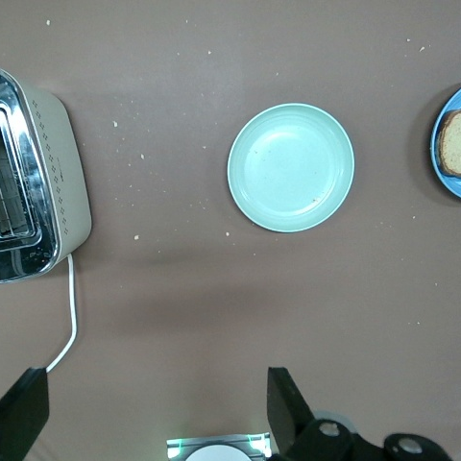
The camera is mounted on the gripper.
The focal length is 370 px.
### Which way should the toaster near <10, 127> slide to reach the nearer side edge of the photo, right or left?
left

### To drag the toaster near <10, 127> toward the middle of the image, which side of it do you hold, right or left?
right

